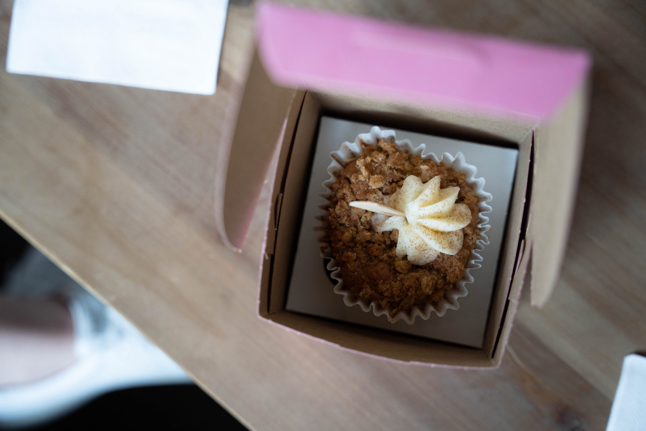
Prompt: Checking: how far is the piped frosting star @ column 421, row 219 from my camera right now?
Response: approx. 175mm

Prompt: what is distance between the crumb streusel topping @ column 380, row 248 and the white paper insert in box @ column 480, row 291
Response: approx. 47mm

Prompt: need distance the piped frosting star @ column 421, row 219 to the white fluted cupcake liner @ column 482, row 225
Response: approx. 32mm

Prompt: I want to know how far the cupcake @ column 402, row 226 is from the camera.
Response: approx. 182mm

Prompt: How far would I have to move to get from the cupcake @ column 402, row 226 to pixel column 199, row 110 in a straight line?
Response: approx. 98mm

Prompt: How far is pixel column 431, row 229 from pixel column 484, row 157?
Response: approx. 42mm

